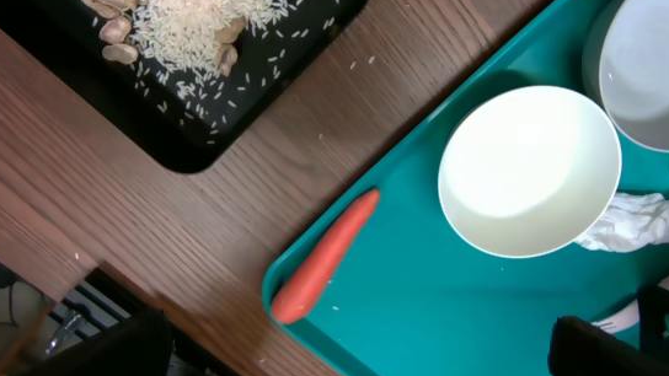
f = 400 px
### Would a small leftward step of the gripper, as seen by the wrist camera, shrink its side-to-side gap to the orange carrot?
Yes

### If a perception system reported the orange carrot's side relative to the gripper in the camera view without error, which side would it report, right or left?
Left

